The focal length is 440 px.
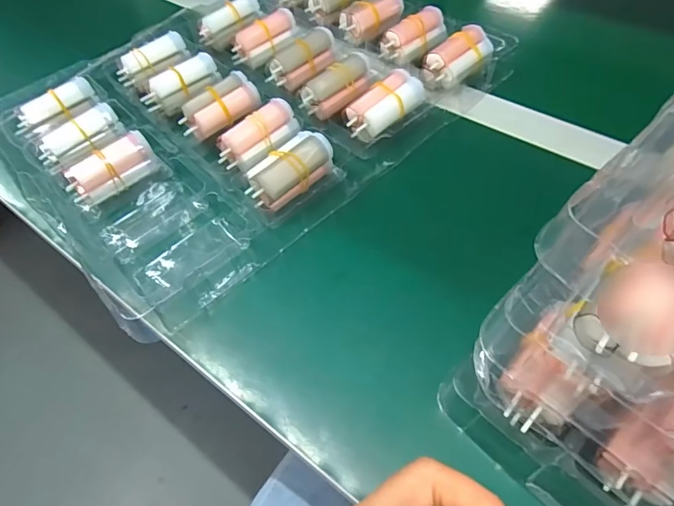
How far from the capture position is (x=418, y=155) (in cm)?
36.4

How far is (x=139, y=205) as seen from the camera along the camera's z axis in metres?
0.340

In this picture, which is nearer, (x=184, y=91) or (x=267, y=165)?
(x=267, y=165)

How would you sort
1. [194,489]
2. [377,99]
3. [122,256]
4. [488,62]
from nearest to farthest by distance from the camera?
[122,256]
[377,99]
[488,62]
[194,489]

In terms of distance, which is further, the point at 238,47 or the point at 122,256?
the point at 238,47

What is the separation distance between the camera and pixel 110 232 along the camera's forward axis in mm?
321

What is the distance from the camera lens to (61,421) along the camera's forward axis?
825mm

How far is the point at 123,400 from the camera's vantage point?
87.7 centimetres

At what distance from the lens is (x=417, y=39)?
41.2cm

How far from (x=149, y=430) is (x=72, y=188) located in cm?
68.9

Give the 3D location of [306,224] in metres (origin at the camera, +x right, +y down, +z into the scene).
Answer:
(-0.023, -0.021, 0.324)

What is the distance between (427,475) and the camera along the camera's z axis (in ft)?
0.577

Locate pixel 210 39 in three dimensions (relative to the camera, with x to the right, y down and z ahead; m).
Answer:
(-0.128, -0.217, 0.439)

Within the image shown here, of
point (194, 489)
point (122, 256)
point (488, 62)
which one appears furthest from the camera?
point (194, 489)

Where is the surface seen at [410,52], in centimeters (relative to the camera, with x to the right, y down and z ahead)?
(6.7, -18.5, 41.2)

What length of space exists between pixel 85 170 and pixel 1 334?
73.8 cm

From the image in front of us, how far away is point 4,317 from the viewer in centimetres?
84.6

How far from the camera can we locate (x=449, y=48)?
1.261 feet

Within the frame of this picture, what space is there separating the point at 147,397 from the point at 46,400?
0.615ft

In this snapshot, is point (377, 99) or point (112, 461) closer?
point (377, 99)

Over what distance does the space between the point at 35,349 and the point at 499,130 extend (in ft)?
3.053

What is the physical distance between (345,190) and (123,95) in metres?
0.237

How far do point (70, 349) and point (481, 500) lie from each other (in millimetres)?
943
